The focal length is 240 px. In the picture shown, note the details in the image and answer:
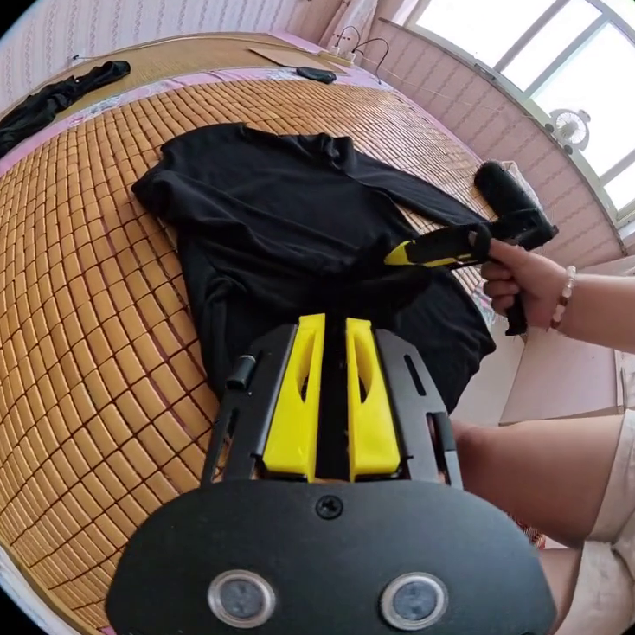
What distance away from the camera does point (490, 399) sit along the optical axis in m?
0.935

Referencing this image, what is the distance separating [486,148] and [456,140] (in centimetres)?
56.4

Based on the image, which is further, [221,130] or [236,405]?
[221,130]

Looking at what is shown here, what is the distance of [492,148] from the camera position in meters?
0.974

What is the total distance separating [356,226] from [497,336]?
4.025 ft

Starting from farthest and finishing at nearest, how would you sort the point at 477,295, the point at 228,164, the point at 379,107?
1. the point at 379,107
2. the point at 477,295
3. the point at 228,164

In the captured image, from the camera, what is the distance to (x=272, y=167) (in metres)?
0.338

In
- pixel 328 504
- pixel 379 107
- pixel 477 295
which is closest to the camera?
pixel 328 504

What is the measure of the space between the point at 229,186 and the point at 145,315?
0.669ft

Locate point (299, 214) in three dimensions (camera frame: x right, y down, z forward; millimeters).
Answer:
(-26, -140, 317)

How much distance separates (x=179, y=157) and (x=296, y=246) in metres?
0.243

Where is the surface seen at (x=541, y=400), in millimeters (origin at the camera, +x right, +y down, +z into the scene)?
(1010, 388, 773)

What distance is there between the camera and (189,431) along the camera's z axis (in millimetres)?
193

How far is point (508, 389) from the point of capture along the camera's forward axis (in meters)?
0.988

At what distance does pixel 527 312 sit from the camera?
198mm

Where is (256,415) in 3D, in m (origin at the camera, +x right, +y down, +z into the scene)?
(-0.020, 0.031, 0.073)

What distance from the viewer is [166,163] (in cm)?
27.9

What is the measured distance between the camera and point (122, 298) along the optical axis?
0.213 m

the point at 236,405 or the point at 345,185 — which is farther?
the point at 345,185

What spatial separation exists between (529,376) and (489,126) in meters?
1.428

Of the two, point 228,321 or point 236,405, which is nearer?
point 236,405

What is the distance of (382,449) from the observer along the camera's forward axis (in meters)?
0.063

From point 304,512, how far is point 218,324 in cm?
19.5
